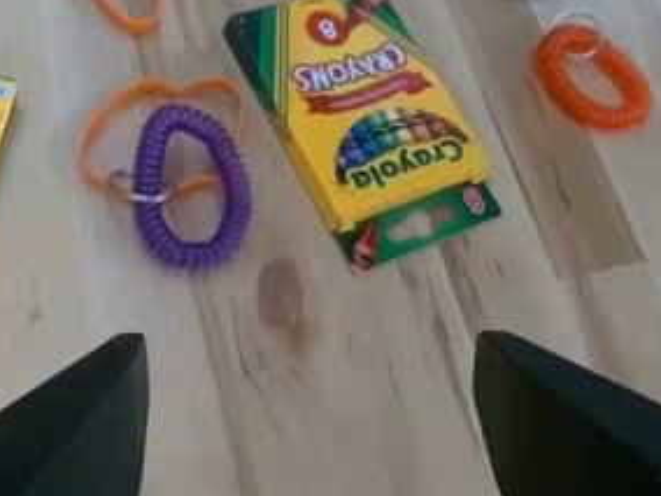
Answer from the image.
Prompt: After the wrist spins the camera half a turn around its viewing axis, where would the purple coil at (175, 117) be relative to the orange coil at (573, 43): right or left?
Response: right

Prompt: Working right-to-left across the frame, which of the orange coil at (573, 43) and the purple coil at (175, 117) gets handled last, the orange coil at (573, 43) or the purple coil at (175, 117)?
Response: the purple coil

